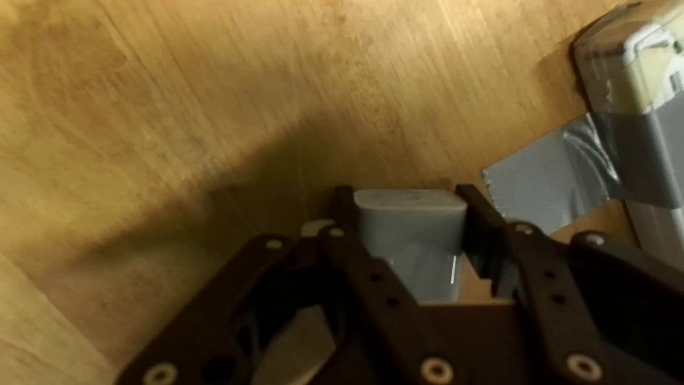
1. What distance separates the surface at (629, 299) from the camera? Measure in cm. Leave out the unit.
10.8
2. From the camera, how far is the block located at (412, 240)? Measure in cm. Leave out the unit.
14.8
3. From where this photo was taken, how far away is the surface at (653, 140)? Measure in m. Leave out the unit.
0.159
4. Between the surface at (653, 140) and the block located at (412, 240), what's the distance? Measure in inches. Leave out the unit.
4.2
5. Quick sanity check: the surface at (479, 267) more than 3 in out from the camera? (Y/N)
Y
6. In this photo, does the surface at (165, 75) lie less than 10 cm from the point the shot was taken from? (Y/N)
N
